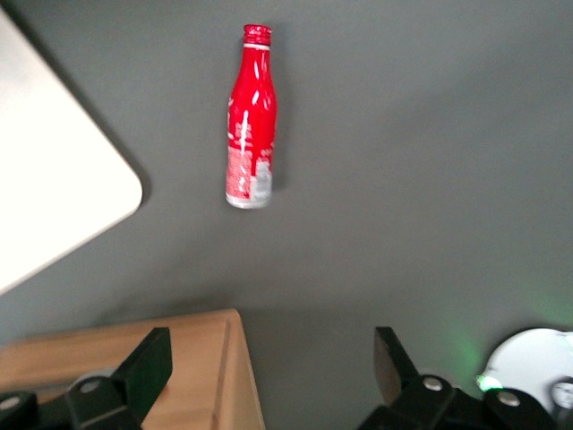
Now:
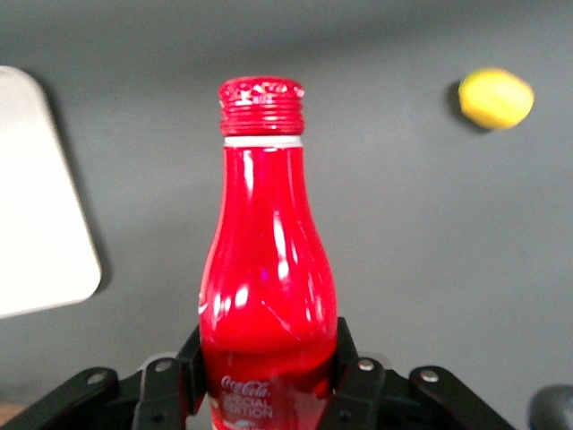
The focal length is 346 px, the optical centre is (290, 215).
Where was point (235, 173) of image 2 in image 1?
moved
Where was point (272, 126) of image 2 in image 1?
moved
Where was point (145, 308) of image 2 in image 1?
[192, 204]
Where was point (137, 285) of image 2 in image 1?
[174, 183]
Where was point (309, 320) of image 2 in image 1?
moved
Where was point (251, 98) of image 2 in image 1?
moved
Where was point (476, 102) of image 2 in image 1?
out of view
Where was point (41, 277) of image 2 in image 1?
[82, 207]
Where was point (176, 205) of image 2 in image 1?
[176, 81]
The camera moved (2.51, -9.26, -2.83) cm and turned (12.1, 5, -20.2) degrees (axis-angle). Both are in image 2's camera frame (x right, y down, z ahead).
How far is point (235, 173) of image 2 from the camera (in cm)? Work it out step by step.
In image 1: it moved, so can't triangulate
Depth by eye ≈ 12.4 cm
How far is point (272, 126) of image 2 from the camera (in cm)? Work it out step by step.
In image 1: it moved, so can't triangulate
Depth by eye ≈ 11.7 cm
